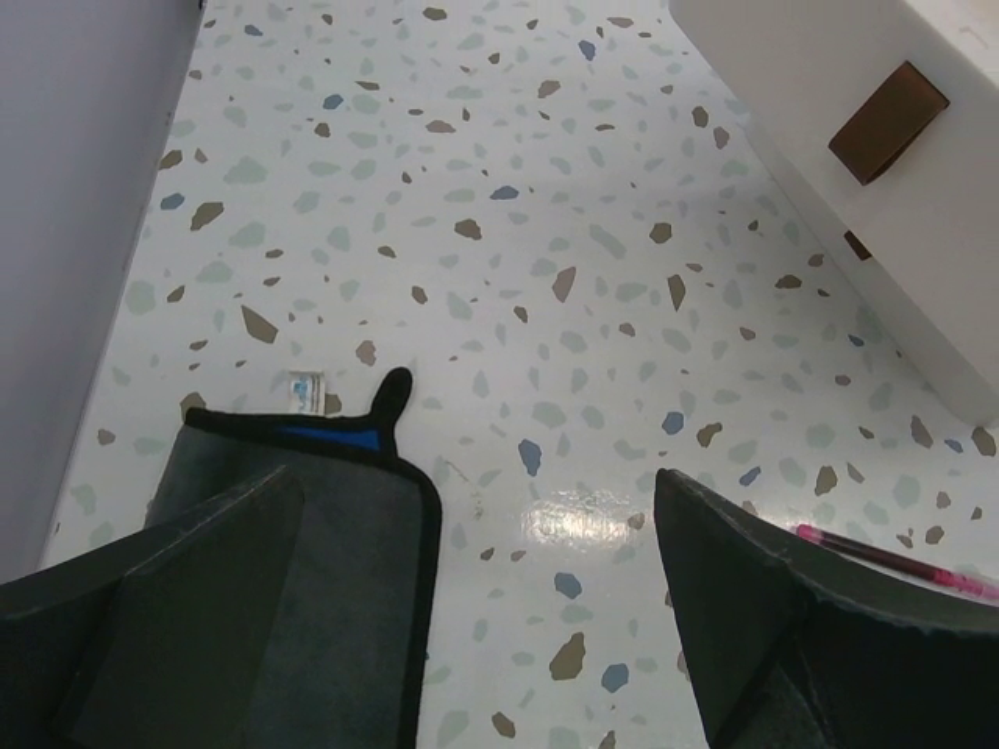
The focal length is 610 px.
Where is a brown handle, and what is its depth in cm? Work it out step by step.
Position in the image: (876, 136)
Edges: (865, 103), (908, 144)
Apparent span = √((908 − 865)² + (144 − 103)²) = 59 px
Actual span ≈ 2.0 cm
Distance = focal length × actual span ÷ apparent span = 610 × 2.0 ÷ 59 = 20.7 cm
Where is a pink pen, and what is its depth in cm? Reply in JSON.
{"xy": [945, 578], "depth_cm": 33.5}
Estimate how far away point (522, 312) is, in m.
0.39
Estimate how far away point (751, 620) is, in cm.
9.1
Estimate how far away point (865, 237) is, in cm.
23.8
